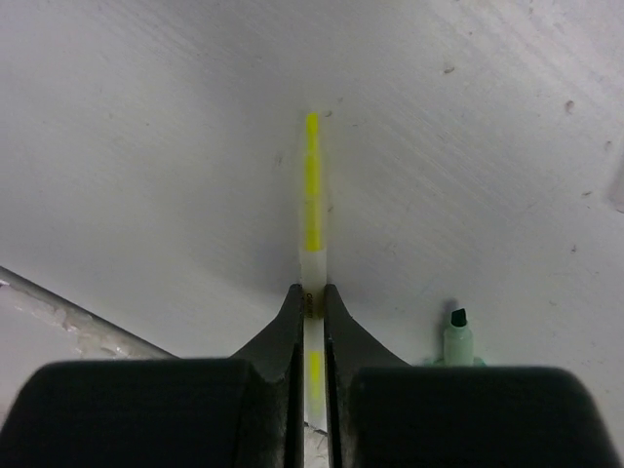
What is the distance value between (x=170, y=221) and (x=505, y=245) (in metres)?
0.120

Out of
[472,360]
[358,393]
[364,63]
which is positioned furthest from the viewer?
[472,360]

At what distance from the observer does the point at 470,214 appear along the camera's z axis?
0.416 feet

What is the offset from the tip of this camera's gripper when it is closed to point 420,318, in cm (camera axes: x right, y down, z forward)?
(4.1, 1.3, 0.2)

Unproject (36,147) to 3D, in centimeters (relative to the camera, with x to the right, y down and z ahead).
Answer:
(-9.8, -3.2, 13.2)

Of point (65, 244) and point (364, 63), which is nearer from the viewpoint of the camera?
point (364, 63)

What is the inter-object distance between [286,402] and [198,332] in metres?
0.135

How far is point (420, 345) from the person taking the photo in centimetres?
15.8

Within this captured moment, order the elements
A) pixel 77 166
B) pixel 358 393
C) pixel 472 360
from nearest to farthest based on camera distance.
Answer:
1. pixel 358 393
2. pixel 77 166
3. pixel 472 360

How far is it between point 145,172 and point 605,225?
0.155 m

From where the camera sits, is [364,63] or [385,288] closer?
[364,63]

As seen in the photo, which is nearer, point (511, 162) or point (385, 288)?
point (511, 162)

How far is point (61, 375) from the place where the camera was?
1.32 inches

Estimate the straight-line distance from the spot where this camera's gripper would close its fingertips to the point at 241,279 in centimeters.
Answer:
2.9

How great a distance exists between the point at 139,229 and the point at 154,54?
0.063 meters

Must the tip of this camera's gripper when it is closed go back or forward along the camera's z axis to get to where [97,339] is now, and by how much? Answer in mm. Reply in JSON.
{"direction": "forward", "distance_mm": 22}

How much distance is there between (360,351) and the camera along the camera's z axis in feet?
0.288

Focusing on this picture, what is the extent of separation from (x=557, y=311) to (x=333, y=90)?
0.115 metres

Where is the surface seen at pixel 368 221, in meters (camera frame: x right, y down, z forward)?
(0.017, -0.006, 0.132)

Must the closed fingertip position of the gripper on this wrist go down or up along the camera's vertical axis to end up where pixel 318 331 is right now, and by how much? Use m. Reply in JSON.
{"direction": "down", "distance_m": 0.018}

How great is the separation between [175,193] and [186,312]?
5.5cm

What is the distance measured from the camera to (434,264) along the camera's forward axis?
13.8cm

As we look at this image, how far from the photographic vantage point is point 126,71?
0.115m

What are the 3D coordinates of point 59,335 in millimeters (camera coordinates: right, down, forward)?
(-116, 43, 169)

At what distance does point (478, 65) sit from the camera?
0.343 ft

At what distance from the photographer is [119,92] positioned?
119mm

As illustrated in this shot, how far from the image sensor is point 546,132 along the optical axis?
0.365 feet
